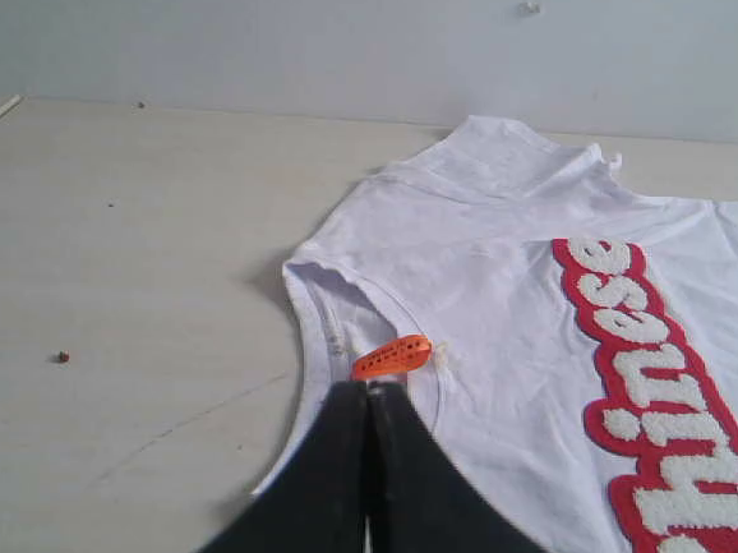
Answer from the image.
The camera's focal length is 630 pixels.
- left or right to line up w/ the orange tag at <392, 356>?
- Right.
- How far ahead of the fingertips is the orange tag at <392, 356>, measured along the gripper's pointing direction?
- 0.21 m.
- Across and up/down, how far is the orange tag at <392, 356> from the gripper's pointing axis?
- Right: 0.01 m / down: 0.10 m.
